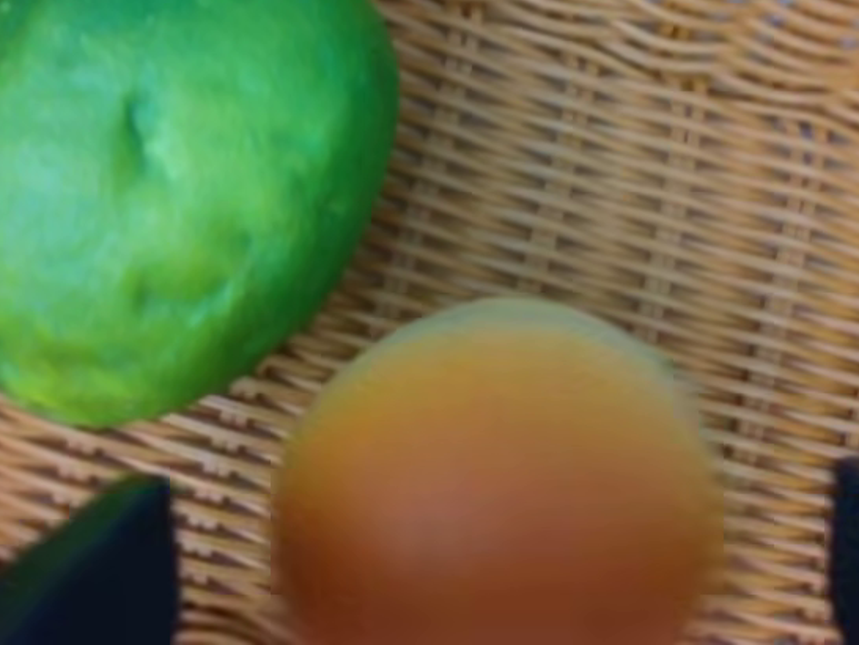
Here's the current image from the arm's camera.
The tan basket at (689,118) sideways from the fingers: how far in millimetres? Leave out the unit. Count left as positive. -43
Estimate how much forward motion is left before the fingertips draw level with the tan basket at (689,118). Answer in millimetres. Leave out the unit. 101
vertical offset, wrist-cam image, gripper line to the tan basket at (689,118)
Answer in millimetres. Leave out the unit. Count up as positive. 27
